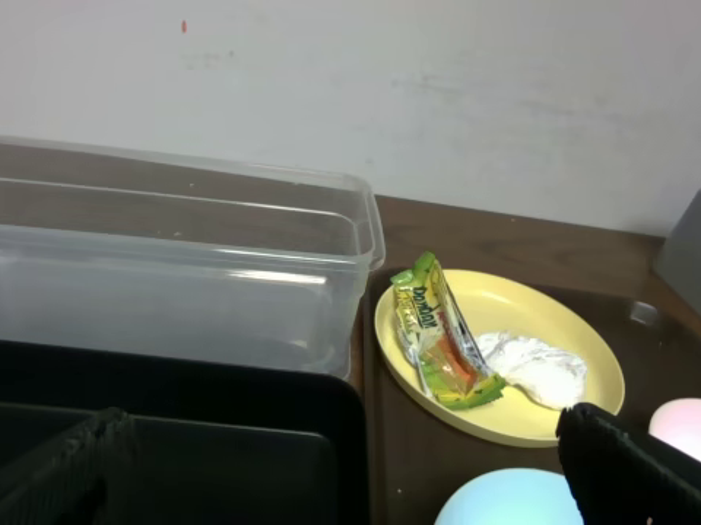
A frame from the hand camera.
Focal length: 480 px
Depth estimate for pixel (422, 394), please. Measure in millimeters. Close to 312 mm.
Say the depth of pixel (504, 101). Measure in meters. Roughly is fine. It's about 0.55 m away.
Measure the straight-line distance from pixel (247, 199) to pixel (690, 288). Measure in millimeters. Somewhere around 458 mm.
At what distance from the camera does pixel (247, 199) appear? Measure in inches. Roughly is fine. 15 in from the camera.
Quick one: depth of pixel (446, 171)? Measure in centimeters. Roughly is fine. 60 cm from the camera.
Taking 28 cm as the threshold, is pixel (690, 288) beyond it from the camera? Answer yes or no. Yes
